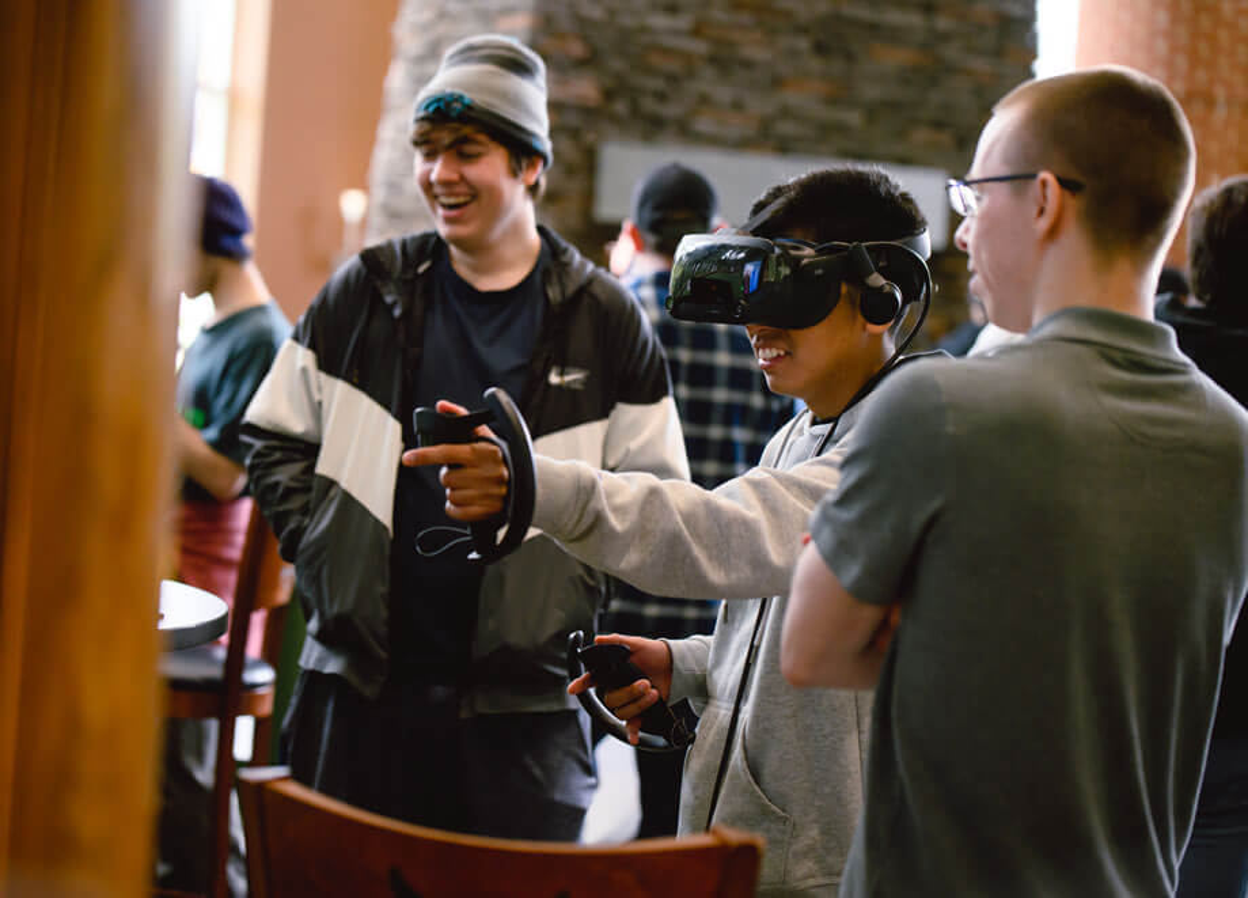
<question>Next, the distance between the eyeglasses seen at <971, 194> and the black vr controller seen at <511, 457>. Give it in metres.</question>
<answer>approximately 0.57 m</answer>
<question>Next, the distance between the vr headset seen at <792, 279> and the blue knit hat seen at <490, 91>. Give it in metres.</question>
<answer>approximately 1.01 m</answer>
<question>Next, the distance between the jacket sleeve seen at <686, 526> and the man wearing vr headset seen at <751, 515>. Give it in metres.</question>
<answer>approximately 0.08 m</answer>
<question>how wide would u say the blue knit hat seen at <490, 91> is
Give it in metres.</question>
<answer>approximately 0.20 m</answer>
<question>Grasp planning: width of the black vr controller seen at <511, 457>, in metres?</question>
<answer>approximately 0.13 m</answer>
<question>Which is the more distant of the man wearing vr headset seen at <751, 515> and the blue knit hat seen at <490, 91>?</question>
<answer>the blue knit hat</answer>
